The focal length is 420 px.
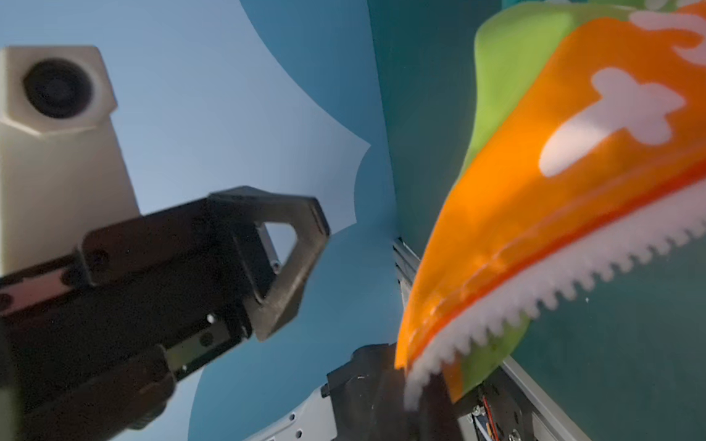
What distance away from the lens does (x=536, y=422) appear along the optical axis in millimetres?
362

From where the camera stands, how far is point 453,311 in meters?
0.080

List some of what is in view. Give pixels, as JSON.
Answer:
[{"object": "white zipper teeth", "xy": [545, 298]}]

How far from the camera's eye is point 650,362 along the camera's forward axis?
21.6cm

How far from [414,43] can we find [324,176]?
31.9cm

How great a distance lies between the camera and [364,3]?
664 millimetres

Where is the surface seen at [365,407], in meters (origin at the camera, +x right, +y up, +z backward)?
(0.015, -0.151, -0.400)

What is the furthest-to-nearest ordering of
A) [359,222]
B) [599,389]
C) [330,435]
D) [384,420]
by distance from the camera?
[359,222] > [330,435] > [599,389] > [384,420]

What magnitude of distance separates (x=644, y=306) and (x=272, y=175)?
0.582 metres

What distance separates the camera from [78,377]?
6.14 inches

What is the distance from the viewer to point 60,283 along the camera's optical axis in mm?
154

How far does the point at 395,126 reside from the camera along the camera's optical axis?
0.590 meters

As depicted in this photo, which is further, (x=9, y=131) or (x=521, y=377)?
(x=521, y=377)

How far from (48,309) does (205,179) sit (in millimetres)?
559

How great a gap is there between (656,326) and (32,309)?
0.862 feet

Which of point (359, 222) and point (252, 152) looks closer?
point (252, 152)

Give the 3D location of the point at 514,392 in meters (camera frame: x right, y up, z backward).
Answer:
(0.145, -0.139, -0.379)

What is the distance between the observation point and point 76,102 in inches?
6.72
